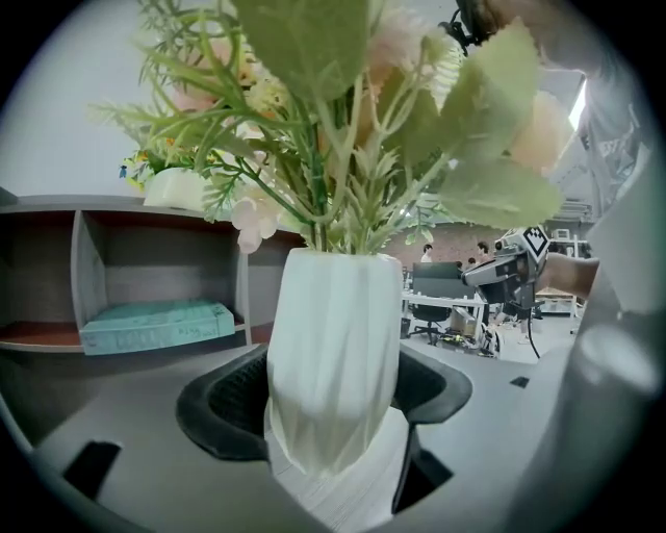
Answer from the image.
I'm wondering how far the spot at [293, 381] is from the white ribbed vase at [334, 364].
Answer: 0.03 m.
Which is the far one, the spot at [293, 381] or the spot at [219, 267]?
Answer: The spot at [219, 267].
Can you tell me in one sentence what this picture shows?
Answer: A fisheye view from a gripper shows a white vase of artificial-looking flowers between its dark fingers, with a shelf on the left and a workspace with desks and people in the background.
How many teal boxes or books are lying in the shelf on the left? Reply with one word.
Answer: One
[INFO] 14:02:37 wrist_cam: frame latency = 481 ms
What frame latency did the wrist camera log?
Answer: The logged frame latency was 481 ms.
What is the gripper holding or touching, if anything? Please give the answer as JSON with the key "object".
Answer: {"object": "white vase with flowers"}
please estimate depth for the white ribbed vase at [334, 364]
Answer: 0.07 m.
